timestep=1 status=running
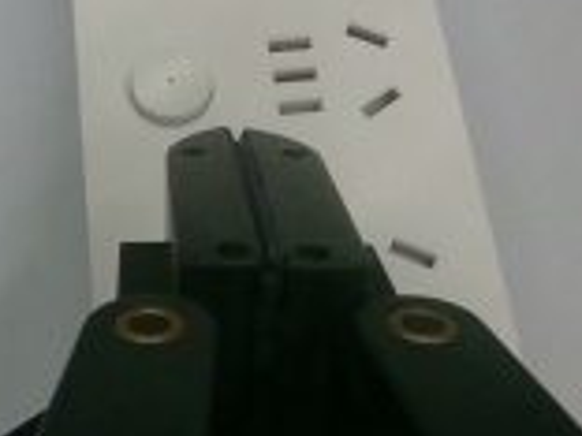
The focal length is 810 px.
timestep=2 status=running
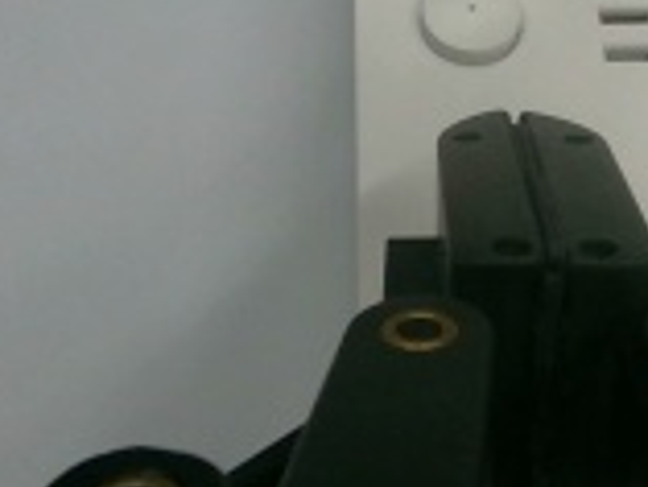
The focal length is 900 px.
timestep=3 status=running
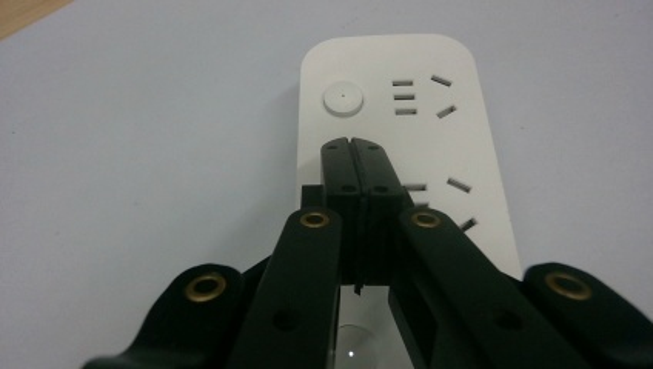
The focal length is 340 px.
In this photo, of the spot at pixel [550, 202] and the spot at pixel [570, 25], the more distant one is the spot at pixel [570, 25].
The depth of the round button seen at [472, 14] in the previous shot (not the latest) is 129 millimetres.
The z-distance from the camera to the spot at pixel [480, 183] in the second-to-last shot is 92 millimetres.
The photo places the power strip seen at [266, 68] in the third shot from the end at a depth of 151 millimetres.
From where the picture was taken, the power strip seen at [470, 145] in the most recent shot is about 117 millimetres away.
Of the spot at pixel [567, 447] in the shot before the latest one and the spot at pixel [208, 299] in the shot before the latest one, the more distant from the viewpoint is the spot at pixel [208, 299] in the shot before the latest one.
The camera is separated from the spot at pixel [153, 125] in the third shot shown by 163 millimetres.
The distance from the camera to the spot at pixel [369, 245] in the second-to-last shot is 105 millimetres.
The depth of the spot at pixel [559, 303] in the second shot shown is 79 millimetres.
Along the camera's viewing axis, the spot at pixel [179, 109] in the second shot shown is 161 millimetres out.
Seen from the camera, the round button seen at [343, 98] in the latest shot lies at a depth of 126 millimetres.
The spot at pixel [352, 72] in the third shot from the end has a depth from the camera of 153 millimetres.
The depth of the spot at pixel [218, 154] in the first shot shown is 106 millimetres.
